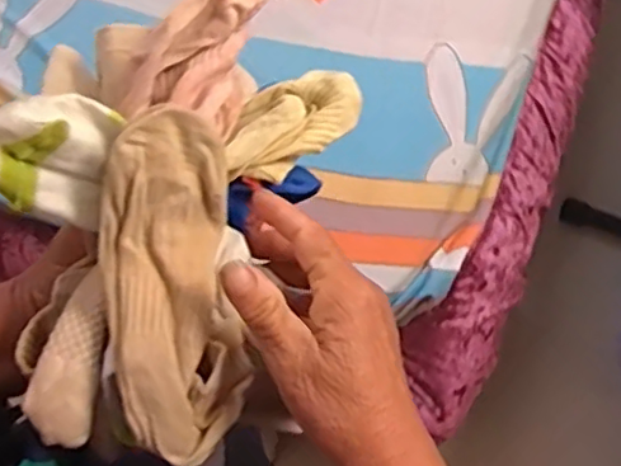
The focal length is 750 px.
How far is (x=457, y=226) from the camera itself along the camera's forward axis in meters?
0.850

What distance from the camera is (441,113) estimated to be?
33.59 inches

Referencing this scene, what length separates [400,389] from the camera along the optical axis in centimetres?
32.3

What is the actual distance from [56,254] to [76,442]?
0.356ft

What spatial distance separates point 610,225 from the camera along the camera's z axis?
112.6cm

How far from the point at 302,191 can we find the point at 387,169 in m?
0.466

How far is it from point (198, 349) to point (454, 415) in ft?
2.012

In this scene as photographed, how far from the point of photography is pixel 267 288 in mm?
324

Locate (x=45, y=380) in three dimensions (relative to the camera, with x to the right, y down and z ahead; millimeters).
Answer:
(-118, 66, 345)

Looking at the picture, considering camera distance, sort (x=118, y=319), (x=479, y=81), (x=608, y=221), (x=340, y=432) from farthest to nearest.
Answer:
(x=608, y=221), (x=479, y=81), (x=118, y=319), (x=340, y=432)

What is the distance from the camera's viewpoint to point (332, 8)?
88.6 cm

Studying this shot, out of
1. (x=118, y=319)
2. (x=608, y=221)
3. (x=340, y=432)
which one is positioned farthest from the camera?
(x=608, y=221)

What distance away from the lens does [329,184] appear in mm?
826

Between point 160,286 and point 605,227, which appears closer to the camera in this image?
point 160,286

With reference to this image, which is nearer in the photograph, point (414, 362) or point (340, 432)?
point (340, 432)

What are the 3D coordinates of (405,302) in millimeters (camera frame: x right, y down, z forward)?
(107, 78, 835)

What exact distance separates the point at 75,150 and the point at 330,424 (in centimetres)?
16.3

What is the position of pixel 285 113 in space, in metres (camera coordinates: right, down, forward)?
(-0.012, -0.058, 0.366)

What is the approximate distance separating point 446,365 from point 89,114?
2.044 feet

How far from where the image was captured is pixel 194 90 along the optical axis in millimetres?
356

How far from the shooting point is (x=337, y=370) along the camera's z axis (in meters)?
0.309

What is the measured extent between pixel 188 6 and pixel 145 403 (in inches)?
7.04

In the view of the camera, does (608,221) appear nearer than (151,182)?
No
